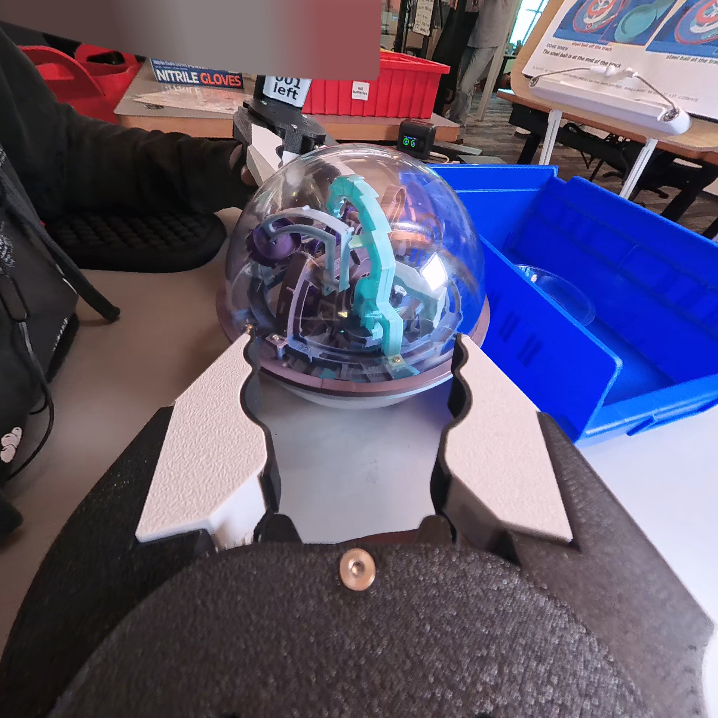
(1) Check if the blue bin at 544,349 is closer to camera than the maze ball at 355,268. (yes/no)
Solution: No
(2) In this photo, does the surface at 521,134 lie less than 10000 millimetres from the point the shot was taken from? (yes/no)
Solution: Yes
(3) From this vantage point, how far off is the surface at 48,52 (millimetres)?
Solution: Around 669 millimetres.
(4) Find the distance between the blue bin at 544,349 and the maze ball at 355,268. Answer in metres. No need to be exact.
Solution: 0.13 metres
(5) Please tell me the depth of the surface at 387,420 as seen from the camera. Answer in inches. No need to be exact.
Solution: It's 9 inches away.
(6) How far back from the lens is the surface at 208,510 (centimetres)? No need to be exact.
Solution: Depth: 6 centimetres.
